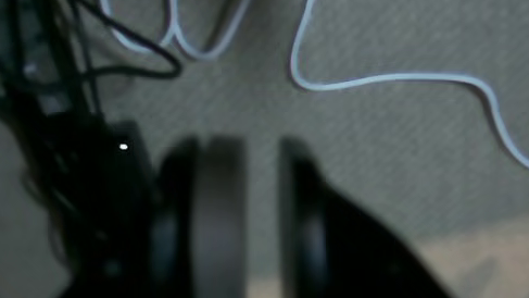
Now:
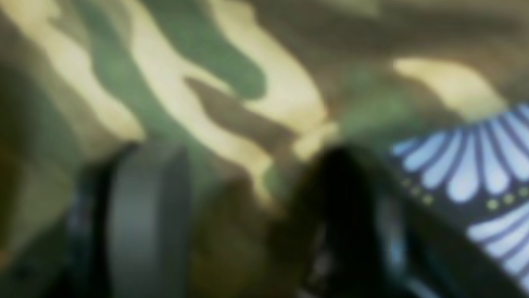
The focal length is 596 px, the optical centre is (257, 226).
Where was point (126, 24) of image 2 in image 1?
out of view
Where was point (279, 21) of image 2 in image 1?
out of view
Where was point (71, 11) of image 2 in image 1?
out of view
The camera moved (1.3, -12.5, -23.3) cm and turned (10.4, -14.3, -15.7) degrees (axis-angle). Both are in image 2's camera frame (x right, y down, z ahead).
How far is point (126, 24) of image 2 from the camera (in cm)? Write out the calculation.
Match in image 1: out of view, so can't triangulate
Depth ≈ 10.4 cm
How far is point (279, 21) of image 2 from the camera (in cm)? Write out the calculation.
Match in image 1: out of view, so can't triangulate
Depth ≈ 9.7 cm
